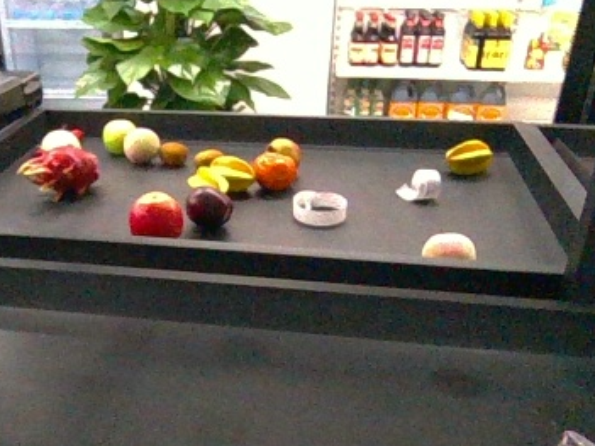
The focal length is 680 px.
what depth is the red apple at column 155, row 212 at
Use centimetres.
The distance from the camera to the red apple at column 155, row 212 is 111.1 centimetres.
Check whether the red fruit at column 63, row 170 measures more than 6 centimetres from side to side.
yes
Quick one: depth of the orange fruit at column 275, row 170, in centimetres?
Looking through the camera, the orange fruit at column 275, row 170 is about 130.9 centimetres away.
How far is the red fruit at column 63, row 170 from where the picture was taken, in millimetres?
The z-distance from the camera to the red fruit at column 63, row 170 is 1267 millimetres.
